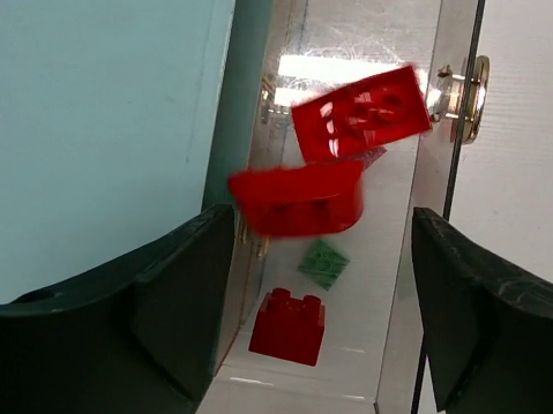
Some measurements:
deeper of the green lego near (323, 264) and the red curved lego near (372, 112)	green lego
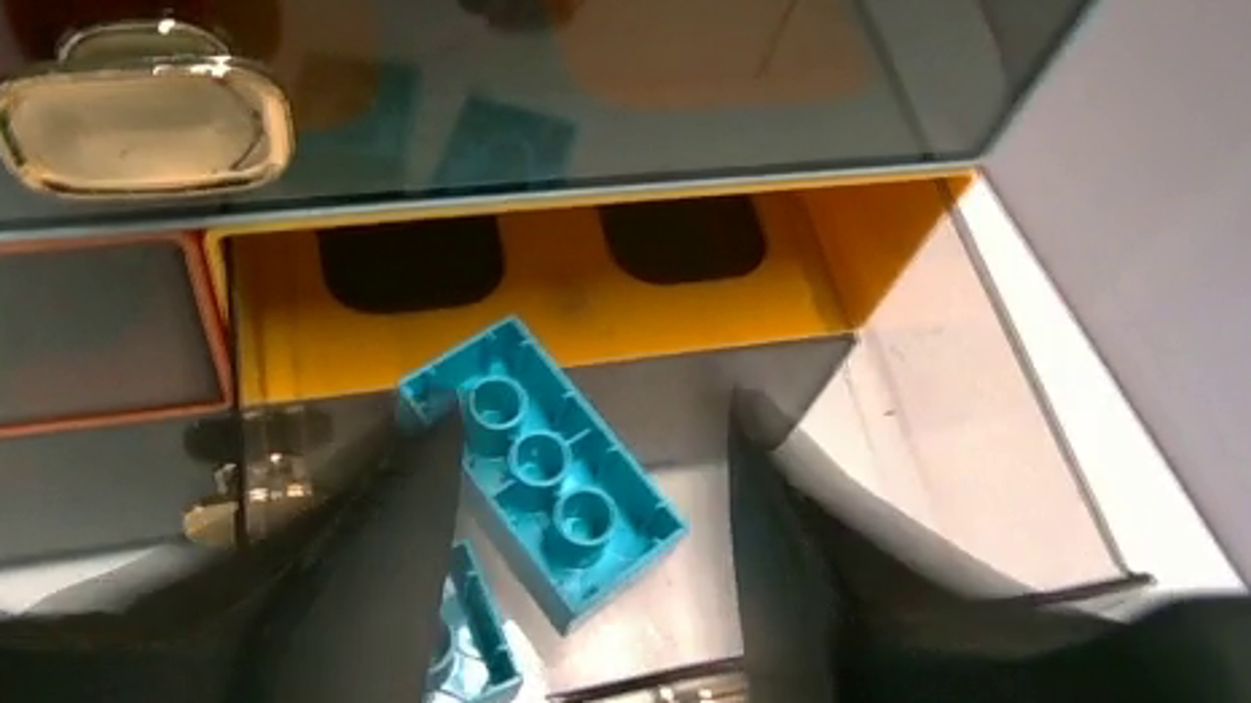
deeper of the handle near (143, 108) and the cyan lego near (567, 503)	cyan lego
